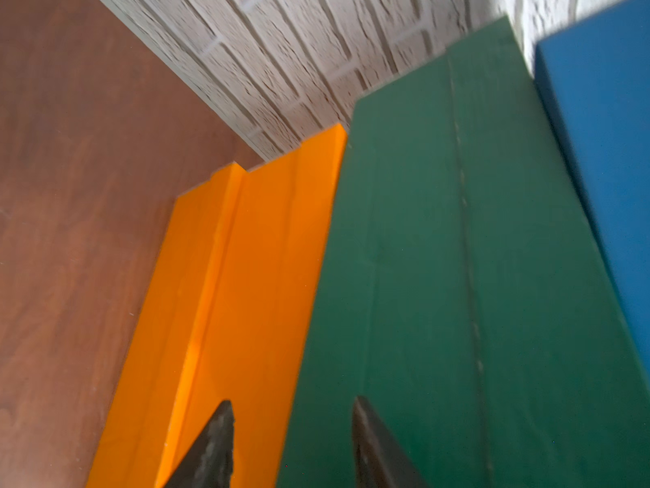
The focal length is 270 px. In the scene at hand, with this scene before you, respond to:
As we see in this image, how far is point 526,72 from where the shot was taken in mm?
170

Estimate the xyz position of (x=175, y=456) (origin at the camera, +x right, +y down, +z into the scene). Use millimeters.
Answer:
(-108, 144, 184)

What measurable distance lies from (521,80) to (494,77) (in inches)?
0.61

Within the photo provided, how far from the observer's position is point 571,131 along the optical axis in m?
0.136

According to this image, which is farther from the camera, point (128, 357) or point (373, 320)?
point (128, 357)

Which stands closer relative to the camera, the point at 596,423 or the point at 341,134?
the point at 596,423

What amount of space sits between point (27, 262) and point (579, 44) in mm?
402

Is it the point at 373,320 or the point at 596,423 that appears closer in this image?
the point at 596,423

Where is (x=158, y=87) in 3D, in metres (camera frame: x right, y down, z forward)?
(-0.222, -0.194, 0.343)

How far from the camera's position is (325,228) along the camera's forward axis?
0.630 feet

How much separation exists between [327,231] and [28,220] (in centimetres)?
26.5

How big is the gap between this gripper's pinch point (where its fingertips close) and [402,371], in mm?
61

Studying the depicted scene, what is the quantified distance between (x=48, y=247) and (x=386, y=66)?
1.475 feet

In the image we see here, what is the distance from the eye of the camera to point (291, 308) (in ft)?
0.589

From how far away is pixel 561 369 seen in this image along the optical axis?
11.0 centimetres

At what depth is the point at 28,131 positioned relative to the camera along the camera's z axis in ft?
0.737

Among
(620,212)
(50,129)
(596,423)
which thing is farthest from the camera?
(50,129)

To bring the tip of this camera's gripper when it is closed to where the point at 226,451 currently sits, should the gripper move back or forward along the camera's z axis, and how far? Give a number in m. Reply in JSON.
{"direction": "back", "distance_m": 0.018}

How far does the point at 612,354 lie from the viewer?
105mm

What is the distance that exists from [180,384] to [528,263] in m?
0.231

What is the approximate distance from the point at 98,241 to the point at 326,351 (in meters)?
0.266

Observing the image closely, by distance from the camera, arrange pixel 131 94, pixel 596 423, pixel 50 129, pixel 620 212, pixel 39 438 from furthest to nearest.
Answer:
pixel 131 94, pixel 50 129, pixel 39 438, pixel 620 212, pixel 596 423

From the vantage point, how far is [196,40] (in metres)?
0.368

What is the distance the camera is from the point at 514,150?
15.3cm

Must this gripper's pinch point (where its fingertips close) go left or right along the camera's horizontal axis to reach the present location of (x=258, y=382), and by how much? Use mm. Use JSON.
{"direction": "left", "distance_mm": 33}

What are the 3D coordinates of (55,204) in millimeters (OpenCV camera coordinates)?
(-256, -35, 233)

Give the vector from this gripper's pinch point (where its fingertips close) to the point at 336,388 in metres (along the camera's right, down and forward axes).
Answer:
(0.015, 0.015, 0.043)
